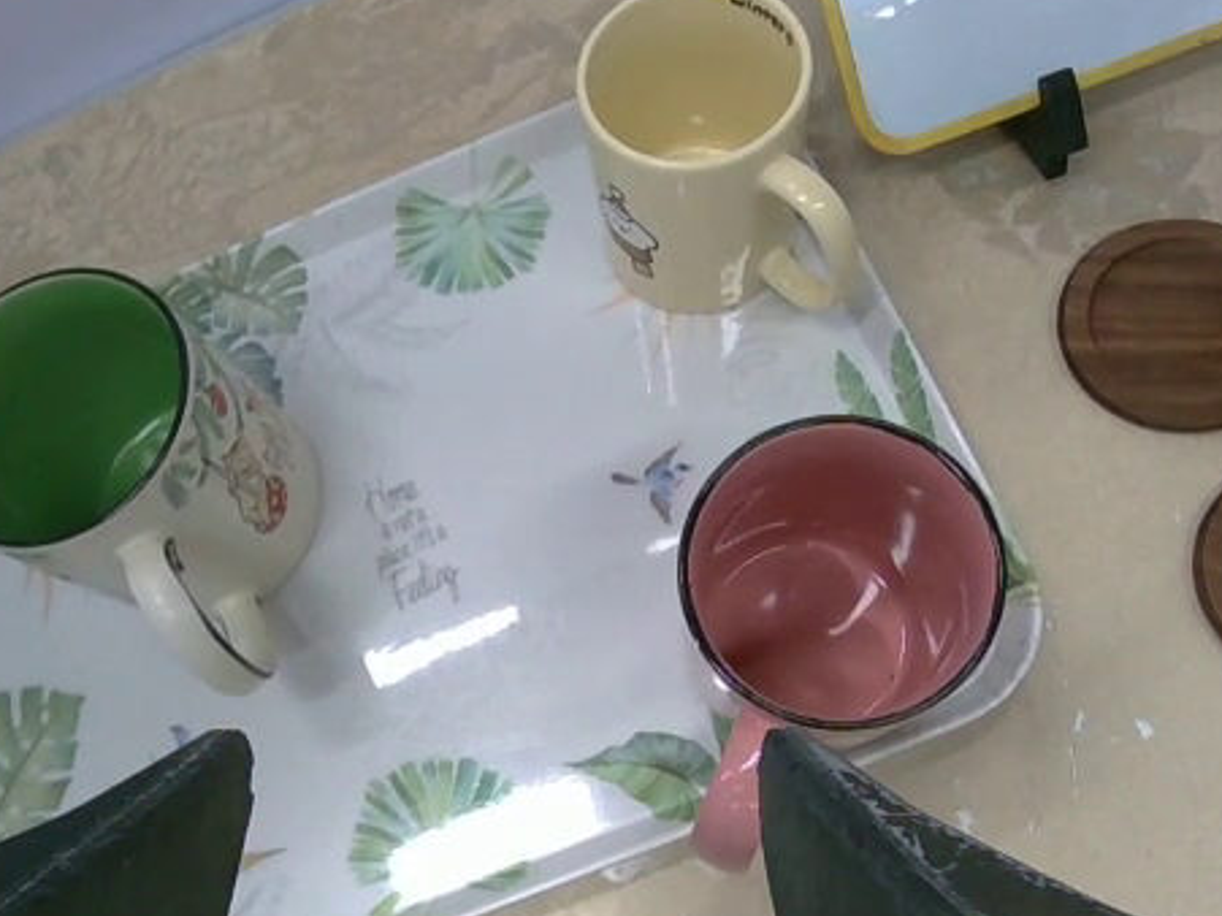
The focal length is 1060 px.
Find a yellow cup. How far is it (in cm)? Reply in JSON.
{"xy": [694, 71], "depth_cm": 39.7}
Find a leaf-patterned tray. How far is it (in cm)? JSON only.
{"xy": [489, 722], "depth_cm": 40.7}
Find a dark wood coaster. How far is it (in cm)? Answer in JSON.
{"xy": [1182, 315], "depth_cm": 40.3}
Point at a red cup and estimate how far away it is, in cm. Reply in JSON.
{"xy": [838, 540], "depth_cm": 38.3}
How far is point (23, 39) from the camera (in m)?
0.520
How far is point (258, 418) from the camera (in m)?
0.386
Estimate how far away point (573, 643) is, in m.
0.410
